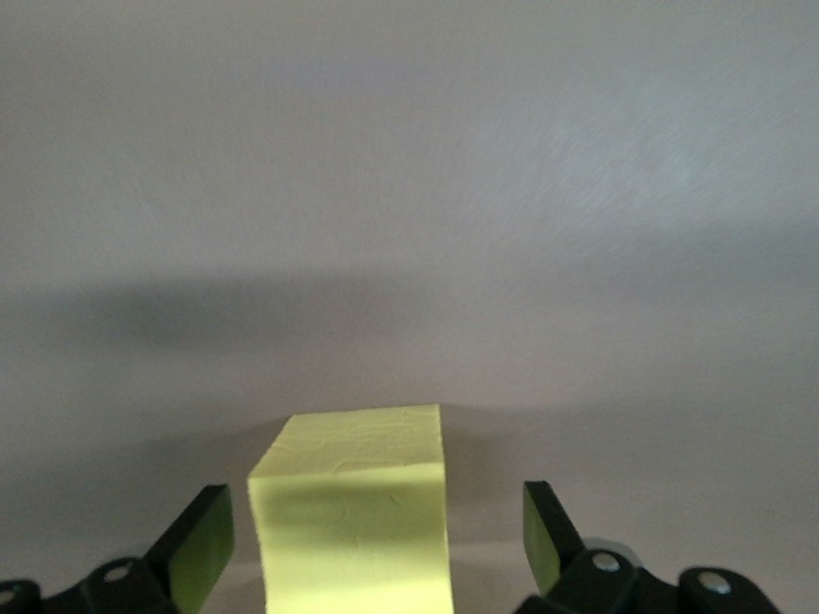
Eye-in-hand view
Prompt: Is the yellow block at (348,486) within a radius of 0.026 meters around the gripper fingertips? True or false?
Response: True.

